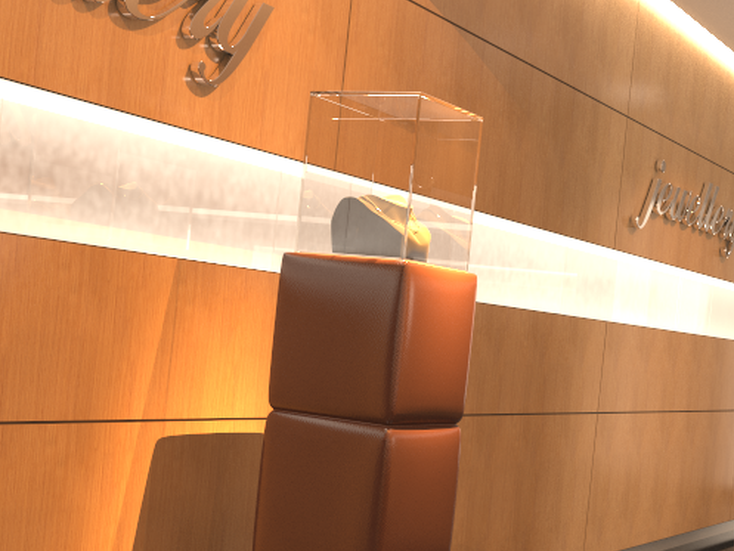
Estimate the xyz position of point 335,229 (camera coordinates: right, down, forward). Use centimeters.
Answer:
(-9, -14, 402)

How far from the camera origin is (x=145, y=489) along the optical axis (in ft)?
13.6

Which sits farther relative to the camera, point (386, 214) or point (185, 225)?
point (185, 225)

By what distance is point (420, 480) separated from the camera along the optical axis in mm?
3952

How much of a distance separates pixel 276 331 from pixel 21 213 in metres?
0.84

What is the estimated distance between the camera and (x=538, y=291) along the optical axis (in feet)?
21.2

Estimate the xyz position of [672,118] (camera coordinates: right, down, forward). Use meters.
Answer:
(1.86, -0.95, 7.88)

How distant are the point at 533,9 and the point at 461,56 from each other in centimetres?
74

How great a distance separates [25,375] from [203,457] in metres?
0.83

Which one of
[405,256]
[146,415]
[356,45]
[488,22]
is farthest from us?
[488,22]

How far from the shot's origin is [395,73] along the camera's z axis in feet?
17.1

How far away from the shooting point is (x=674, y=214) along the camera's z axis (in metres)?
7.91

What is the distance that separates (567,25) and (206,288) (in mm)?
2957

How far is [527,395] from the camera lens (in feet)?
21.1

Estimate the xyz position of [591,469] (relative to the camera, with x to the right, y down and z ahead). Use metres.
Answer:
(1.25, 1.08, 7.19)

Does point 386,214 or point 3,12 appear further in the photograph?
point 386,214

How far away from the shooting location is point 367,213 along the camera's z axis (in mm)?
3961

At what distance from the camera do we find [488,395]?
607 centimetres

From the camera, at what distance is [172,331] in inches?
166

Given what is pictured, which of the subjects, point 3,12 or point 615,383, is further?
point 615,383

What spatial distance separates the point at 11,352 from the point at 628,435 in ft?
15.6

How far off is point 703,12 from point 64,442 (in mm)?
5103

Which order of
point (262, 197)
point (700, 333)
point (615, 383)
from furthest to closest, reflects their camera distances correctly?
point (700, 333) > point (615, 383) > point (262, 197)
